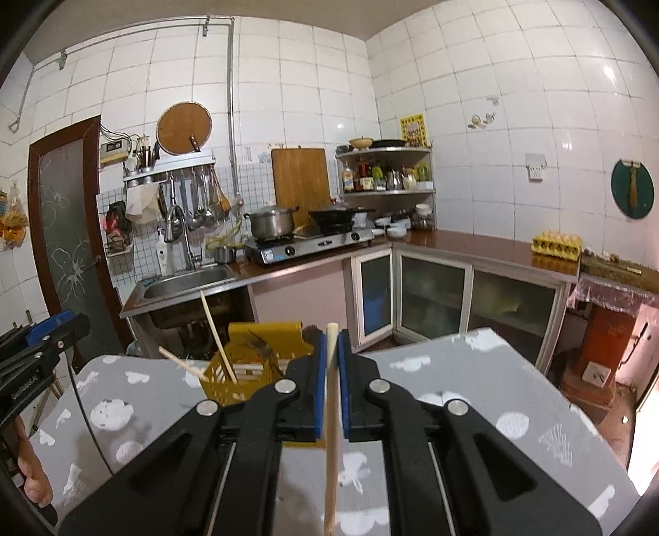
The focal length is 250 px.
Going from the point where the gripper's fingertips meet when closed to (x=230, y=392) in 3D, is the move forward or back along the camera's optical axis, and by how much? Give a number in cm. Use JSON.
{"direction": "forward", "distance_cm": 13.9}

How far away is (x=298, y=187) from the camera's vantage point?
1725mm

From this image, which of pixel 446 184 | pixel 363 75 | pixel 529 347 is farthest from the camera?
pixel 363 75

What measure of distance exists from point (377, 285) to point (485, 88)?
1584mm

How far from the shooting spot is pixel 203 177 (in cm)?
133.5

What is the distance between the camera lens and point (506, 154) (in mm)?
1218

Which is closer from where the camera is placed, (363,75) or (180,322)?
(180,322)

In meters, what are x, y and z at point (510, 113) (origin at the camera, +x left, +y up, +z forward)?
(-1.154, 1.008, 1.078)

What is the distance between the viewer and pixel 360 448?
0.28 meters

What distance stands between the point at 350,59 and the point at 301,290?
2.12m

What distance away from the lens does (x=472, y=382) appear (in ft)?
1.20

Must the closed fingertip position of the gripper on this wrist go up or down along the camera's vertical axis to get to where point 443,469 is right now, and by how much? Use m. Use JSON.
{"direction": "down", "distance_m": 0.018}

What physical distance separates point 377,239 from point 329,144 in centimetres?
86.6

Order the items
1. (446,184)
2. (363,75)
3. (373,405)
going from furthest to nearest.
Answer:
(363,75) → (446,184) → (373,405)

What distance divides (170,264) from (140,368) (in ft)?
3.41

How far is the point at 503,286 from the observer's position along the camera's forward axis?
1018 mm

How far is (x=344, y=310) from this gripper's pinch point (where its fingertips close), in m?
1.42

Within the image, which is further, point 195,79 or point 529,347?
point 195,79

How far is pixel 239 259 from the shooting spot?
145.7 cm

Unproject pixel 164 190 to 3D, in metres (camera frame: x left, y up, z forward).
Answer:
(0.980, 0.476, 1.219)

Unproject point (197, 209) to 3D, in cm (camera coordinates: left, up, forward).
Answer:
(80.1, 36.7, 135.3)

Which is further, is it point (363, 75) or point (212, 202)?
point (363, 75)

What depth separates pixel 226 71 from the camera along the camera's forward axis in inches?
49.26

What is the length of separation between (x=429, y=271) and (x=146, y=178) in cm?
173.0

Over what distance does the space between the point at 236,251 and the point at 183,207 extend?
44.4cm

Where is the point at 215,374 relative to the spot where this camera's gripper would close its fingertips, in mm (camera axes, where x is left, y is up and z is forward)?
(160, -107, 176)

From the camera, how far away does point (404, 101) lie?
1734 mm
